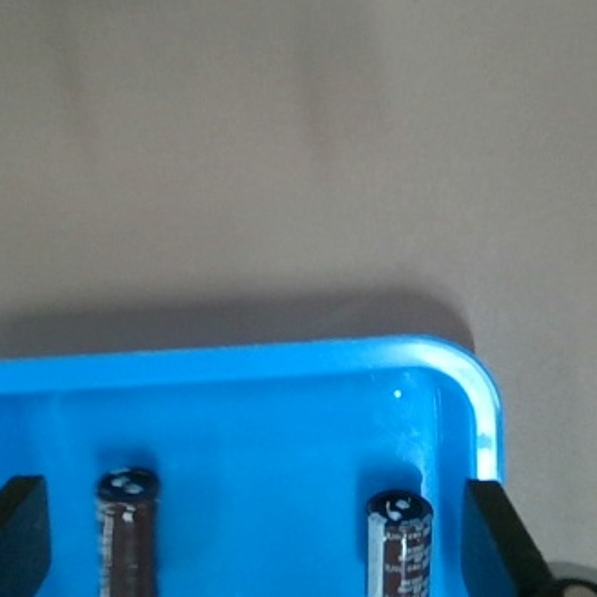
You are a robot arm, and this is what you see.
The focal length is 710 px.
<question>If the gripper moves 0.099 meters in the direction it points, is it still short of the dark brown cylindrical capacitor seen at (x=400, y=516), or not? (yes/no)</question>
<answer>yes</answer>
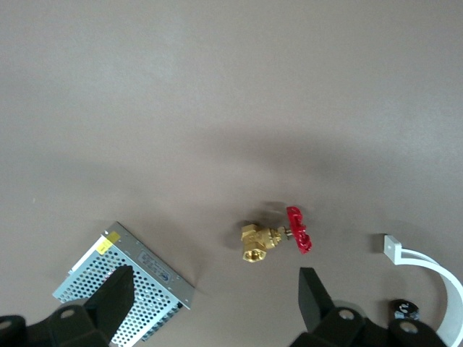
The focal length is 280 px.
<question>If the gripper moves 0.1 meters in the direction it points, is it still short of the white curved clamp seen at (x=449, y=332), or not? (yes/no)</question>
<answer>yes</answer>
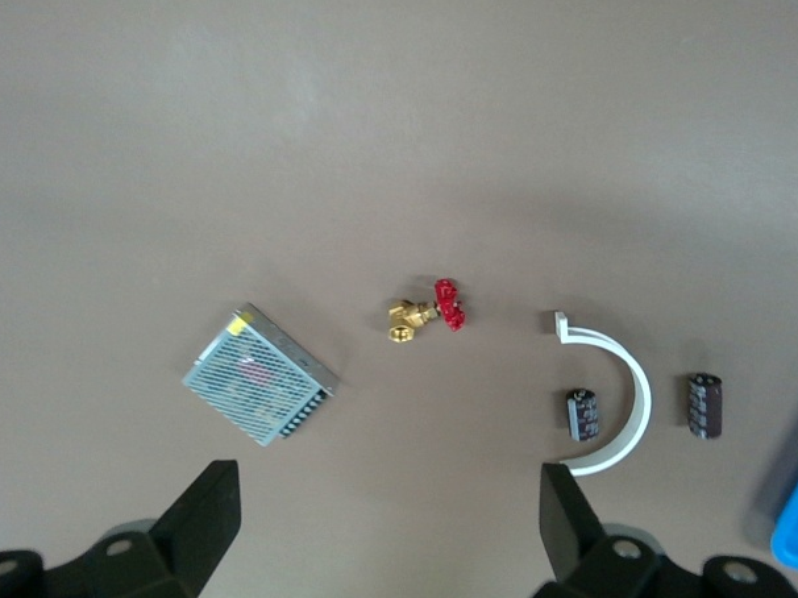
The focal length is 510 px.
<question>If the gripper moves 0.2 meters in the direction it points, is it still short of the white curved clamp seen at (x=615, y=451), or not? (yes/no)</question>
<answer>yes</answer>
